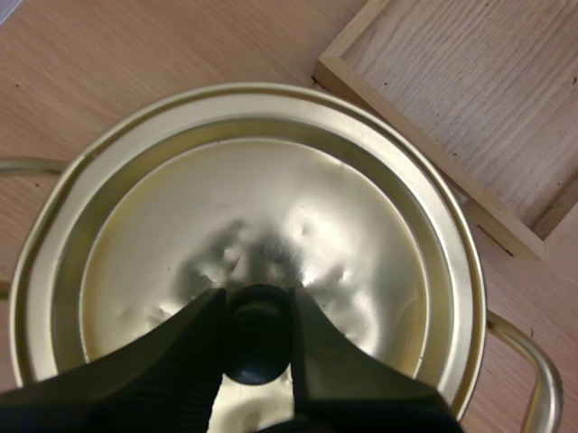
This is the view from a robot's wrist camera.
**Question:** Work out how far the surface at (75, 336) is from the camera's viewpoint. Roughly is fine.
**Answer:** Approx. 14 centimeters.

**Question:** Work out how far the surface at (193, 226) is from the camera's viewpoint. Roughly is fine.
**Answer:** Approx. 14 centimeters.

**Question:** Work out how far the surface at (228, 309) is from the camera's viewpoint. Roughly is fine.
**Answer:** Approx. 13 centimeters.

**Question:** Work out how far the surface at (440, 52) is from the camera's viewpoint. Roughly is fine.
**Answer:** Approx. 20 centimeters.

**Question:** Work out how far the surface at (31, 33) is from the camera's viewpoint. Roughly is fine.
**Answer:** Approx. 20 centimeters.

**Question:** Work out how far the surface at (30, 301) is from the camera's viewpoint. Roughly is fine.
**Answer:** Approx. 13 centimeters.

